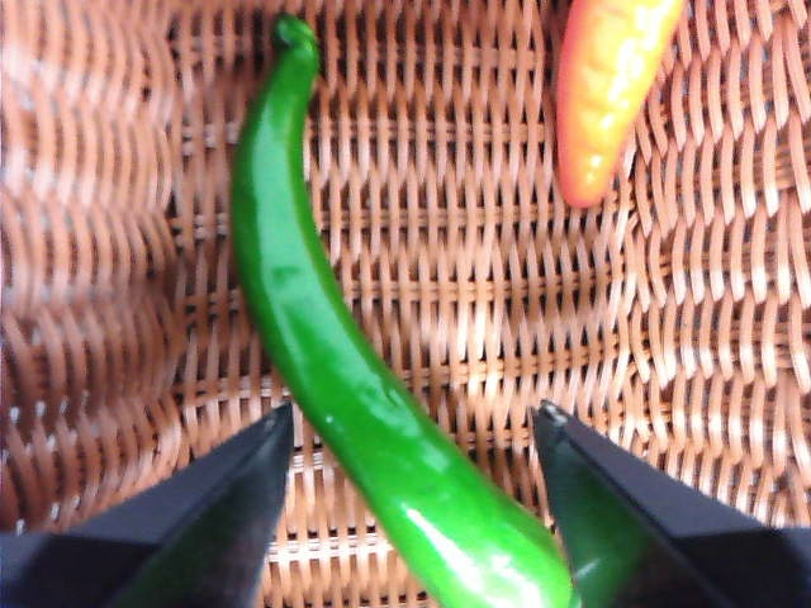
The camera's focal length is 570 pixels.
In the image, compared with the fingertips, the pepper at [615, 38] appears higher.
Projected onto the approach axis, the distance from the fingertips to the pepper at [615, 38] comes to 5 cm.
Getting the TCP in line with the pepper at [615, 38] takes 5 cm to the right and 8 cm up.
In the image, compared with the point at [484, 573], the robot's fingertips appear higher.
